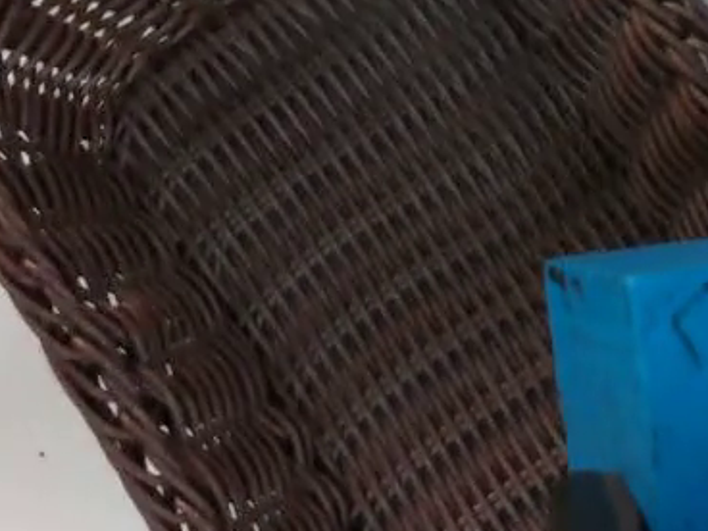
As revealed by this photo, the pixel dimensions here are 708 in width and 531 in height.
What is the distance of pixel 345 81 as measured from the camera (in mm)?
359

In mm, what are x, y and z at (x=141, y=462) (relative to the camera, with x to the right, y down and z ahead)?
(-54, 50, 306)

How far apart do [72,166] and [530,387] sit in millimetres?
147

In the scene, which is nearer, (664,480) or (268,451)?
(664,480)

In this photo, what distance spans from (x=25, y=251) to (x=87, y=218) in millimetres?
31

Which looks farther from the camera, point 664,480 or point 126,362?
point 126,362

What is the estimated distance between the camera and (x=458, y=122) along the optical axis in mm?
354

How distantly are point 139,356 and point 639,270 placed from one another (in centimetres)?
22.8

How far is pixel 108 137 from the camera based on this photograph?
0.362m

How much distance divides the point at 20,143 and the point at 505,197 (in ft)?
0.455

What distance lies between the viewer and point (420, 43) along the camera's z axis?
1.174 ft

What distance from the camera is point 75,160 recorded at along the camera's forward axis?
1.144 ft

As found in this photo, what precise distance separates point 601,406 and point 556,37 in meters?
0.245

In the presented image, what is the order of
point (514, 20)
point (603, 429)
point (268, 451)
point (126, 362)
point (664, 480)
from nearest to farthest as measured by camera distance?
point (664, 480)
point (603, 429)
point (126, 362)
point (268, 451)
point (514, 20)

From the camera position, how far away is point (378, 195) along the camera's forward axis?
1.162 feet

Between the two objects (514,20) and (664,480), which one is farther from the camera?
(514,20)

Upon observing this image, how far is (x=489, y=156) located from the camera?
353 mm

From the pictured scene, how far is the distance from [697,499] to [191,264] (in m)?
0.272

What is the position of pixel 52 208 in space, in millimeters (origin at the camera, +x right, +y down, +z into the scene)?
(-82, -16, 328)

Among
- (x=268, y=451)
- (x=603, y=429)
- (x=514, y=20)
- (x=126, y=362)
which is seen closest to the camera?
(x=603, y=429)

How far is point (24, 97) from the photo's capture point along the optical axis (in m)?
0.339

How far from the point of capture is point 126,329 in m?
0.314

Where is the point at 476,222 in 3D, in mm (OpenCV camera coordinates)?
(37, -13, 350)
